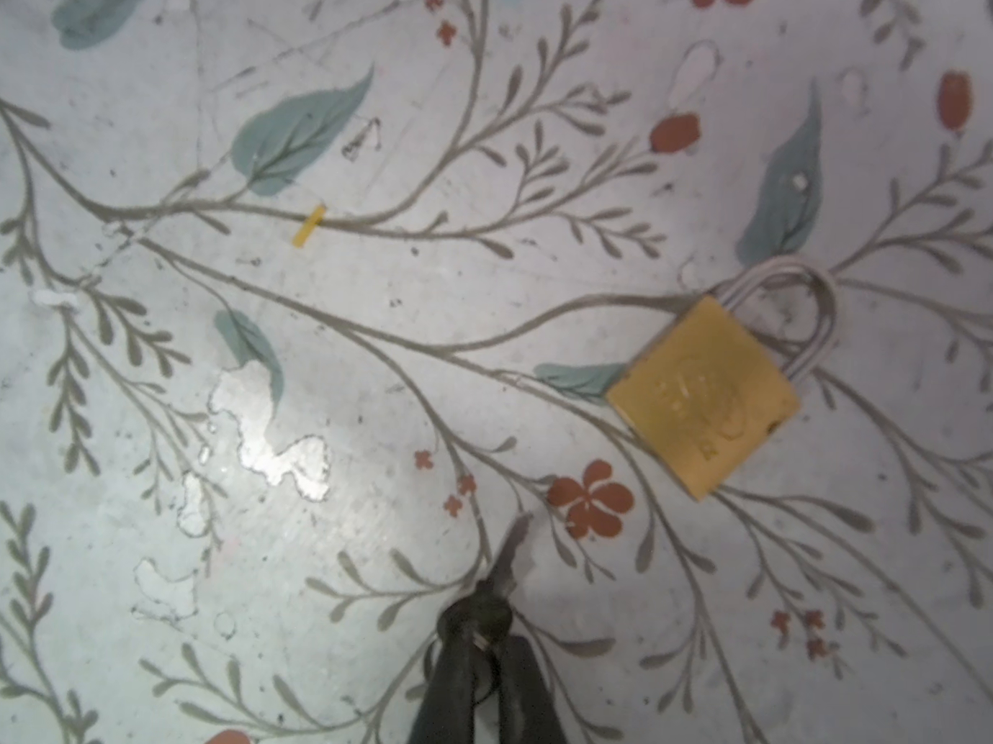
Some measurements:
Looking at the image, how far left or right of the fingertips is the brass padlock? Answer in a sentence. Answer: Relative to the jaws, the side-to-side position of the brass padlock is 3.7cm to the right.
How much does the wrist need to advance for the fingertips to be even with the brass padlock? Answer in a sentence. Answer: Along the tool axis, the brass padlock sits beyond the tool tip by 1.1cm.
